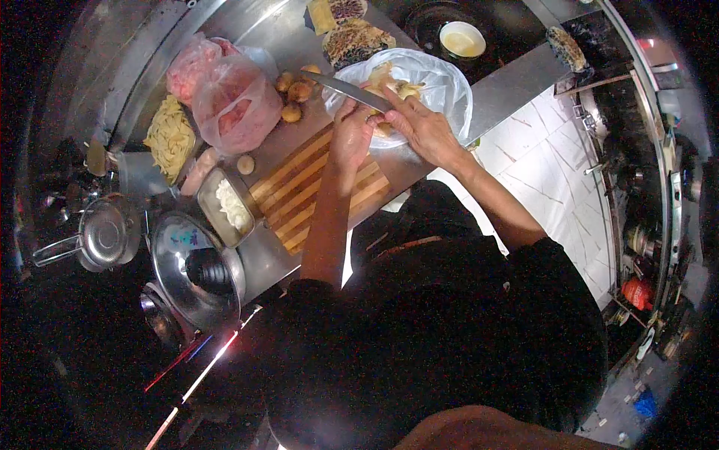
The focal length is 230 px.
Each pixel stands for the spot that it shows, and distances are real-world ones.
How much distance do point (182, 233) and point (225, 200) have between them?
0.175 metres

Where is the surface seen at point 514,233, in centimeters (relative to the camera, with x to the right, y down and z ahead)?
(24.3, 2.3, 32.0)

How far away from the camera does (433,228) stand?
1.778 ft

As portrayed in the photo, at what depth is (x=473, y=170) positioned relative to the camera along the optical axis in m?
0.305

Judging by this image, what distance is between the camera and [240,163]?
51.7 cm

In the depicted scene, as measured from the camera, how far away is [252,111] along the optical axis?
36.9 cm

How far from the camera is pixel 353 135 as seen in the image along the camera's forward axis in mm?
319

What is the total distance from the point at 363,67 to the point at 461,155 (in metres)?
0.287

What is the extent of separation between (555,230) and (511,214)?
5.630ft

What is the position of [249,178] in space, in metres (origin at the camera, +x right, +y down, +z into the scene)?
(-0.300, -0.104, 0.528)

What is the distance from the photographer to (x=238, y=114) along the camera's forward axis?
353 millimetres

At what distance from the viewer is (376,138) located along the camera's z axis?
46.5 centimetres

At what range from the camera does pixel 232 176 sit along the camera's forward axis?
1.730ft

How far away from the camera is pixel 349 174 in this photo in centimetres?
34.7

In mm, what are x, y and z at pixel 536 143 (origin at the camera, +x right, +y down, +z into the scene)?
(1188, -528, 1216)
